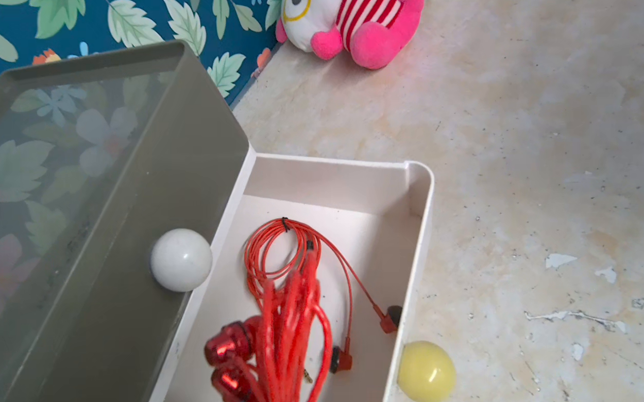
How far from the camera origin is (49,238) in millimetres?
159

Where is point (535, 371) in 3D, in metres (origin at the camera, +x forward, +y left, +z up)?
(0.255, -0.150, -0.115)

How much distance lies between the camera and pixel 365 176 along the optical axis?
23.3 centimetres

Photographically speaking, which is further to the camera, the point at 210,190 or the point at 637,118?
the point at 637,118

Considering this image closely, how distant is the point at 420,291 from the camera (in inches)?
11.97

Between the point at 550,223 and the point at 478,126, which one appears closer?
the point at 550,223

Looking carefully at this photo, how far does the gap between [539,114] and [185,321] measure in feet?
1.196

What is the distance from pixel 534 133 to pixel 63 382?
400 millimetres

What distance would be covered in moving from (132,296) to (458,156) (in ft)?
1.049

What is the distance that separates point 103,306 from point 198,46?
0.426 metres

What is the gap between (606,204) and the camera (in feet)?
1.000

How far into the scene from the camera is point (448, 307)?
0.292m

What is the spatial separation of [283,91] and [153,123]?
358 mm

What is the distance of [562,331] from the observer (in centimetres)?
26.4

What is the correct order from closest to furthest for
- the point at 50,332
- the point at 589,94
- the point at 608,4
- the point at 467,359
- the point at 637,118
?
1. the point at 50,332
2. the point at 467,359
3. the point at 637,118
4. the point at 589,94
5. the point at 608,4

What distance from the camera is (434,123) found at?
0.395 metres

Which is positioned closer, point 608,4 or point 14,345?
point 14,345

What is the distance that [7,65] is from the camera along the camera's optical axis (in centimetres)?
31.2

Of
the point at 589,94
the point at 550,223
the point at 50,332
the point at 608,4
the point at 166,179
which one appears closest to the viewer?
the point at 50,332

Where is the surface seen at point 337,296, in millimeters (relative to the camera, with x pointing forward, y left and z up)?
(256, -10, -67)

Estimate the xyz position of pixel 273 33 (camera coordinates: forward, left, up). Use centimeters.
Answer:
(58.0, 8.3, 25.1)

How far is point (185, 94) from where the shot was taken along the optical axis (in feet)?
0.573

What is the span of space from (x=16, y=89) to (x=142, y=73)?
0.142m
